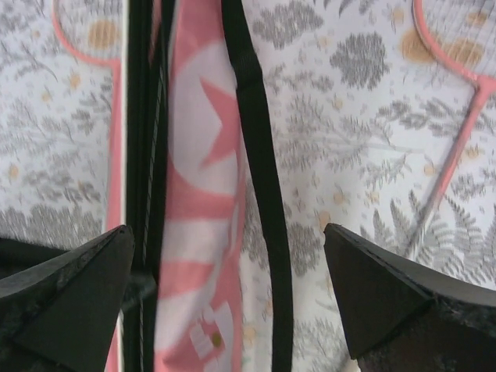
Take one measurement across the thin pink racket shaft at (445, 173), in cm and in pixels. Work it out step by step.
Real span: about 16.6 cm
Edges: (411, 246), (488, 85)
Span in pixels = sqrt((488 - 411)^2 + (246 - 85)^2) = 178 px
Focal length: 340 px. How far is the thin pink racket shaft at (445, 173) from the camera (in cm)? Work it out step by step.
Depth = focal length * real span / span in pixels = 340 * 16.6 / 178 = 31.7 cm
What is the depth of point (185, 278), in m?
0.204
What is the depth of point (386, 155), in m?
0.328
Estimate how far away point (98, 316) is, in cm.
11.1
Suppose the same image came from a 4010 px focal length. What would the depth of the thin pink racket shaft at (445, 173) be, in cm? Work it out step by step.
Depth = focal length * real span / span in pixels = 4010 * 16.6 / 178 = 374.0 cm
